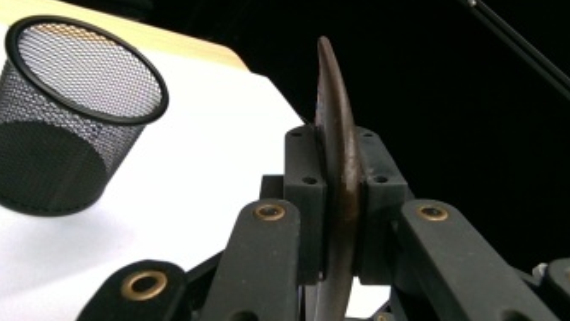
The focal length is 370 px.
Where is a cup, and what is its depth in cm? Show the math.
Location: (81, 93)
Edge pixels: (40, 214), (100, 29)
Span in the image = √((100 − 40)² + (214 − 29)²) = 194 px
Physical span ≈ 12.8 cm
Distance = focal length × physical span ÷ span in the image = 370 × 12.8 ÷ 194 = 24.4 cm
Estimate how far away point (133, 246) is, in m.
0.27
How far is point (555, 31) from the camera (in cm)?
100.5
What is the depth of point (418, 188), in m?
1.23
